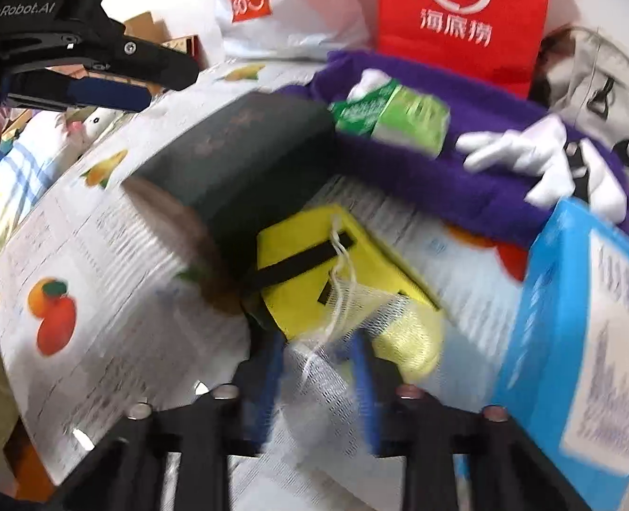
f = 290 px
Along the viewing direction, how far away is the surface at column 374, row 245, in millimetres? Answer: Approx. 162 mm
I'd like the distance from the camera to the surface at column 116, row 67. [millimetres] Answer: Approx. 77 mm
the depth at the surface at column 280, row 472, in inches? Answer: Approx. 4.3 in
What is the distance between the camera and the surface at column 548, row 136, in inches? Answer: Approx. 6.5 in
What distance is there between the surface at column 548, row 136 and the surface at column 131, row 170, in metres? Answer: Approx. 0.387 m
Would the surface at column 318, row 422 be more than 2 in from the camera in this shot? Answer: Yes
